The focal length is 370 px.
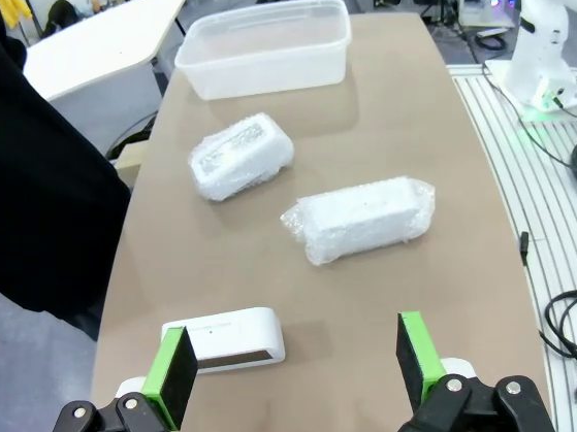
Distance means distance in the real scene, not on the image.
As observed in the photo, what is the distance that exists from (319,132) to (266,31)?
1.042ft

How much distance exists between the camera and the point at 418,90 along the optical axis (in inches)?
25.18

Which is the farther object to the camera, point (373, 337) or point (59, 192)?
point (59, 192)

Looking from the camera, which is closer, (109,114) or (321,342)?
(321,342)

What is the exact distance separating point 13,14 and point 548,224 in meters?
4.567

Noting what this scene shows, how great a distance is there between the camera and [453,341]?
399 millimetres

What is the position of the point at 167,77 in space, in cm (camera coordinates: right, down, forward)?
(-43.4, -49.9, 124.3)

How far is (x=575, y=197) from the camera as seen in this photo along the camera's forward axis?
1.988 feet

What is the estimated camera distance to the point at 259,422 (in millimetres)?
389

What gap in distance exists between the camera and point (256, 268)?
1.641 feet

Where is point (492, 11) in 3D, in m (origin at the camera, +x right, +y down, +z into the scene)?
(1.542, -1.559, 2.250)

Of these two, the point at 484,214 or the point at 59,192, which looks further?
the point at 59,192

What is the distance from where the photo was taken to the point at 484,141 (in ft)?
2.345

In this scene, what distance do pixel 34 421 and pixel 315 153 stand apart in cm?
177.7

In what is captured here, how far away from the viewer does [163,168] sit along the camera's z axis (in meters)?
0.639

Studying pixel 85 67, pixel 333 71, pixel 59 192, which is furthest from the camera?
pixel 85 67

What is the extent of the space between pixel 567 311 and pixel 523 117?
463 millimetres

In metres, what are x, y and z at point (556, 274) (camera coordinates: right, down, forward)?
(0.470, 0.100, 0.533)

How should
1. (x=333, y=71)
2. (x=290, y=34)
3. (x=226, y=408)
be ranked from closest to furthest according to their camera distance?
(x=226, y=408), (x=333, y=71), (x=290, y=34)

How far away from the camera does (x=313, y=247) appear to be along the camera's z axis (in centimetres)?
44.5

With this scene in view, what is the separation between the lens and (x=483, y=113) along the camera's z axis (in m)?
0.759

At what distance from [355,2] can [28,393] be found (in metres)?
3.355

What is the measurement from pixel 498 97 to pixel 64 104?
9.992ft
